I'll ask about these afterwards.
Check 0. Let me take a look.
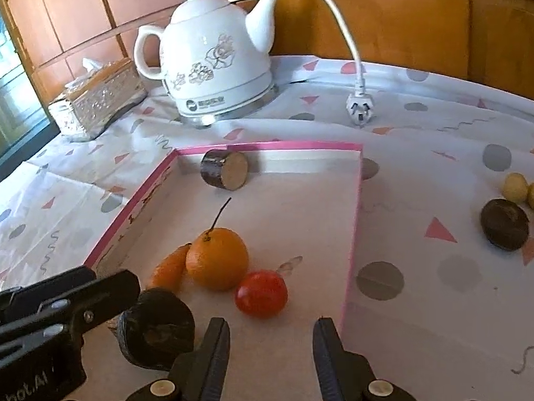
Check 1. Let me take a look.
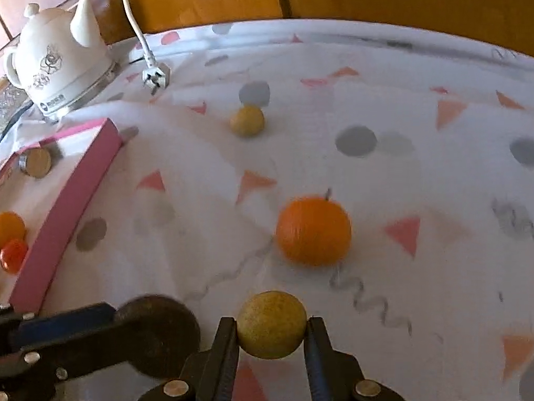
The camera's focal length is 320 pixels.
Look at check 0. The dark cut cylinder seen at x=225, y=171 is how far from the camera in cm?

Close to 26.7 cm.

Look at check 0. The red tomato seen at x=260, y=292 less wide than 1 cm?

no

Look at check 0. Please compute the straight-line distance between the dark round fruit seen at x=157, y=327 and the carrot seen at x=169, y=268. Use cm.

About 5.4 cm.

